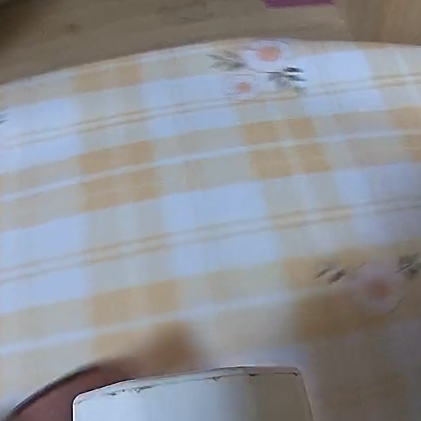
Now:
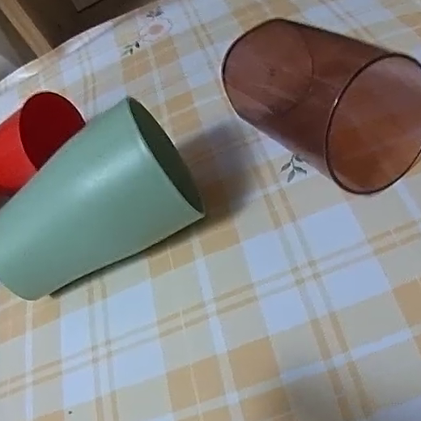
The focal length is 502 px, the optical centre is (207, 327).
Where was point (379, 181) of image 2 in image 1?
out of view
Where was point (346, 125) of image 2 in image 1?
out of view
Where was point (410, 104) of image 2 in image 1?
out of view
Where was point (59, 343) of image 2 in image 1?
out of view
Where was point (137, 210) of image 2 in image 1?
out of view
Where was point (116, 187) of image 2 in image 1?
out of view
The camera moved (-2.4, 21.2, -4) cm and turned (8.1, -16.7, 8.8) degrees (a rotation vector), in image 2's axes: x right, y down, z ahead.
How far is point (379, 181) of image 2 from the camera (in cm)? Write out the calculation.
In image 1: out of view, so can't triangulate
Depth ≈ 22.2 cm
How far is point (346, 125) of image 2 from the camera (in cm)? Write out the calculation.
In image 1: out of view, so can't triangulate
Depth ≈ 19.5 cm
